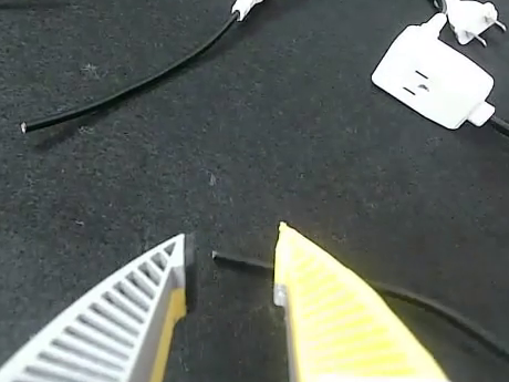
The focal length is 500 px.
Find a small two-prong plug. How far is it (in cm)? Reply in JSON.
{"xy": [470, 12], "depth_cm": 28.5}
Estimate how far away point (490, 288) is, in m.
0.199
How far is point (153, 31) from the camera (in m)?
0.264
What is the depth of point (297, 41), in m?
0.273
